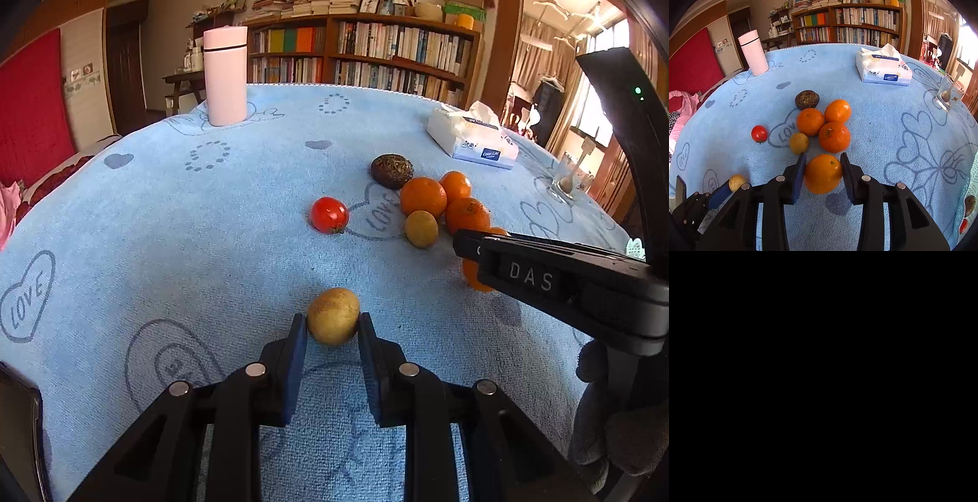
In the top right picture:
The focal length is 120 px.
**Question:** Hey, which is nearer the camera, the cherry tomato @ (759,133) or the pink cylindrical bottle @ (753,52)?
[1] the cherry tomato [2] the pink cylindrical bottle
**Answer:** 1

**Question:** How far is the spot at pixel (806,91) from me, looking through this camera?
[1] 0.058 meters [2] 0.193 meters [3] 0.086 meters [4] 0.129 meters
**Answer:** 2

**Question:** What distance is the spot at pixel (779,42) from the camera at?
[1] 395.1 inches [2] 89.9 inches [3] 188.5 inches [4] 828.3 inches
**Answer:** 2

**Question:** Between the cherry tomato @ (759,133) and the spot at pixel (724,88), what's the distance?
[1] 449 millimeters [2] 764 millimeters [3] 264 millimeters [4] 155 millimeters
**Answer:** 3

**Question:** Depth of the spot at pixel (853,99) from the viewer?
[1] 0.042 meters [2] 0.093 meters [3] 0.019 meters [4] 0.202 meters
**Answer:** 4

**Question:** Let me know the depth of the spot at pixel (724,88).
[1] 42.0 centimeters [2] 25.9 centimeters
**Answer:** 2

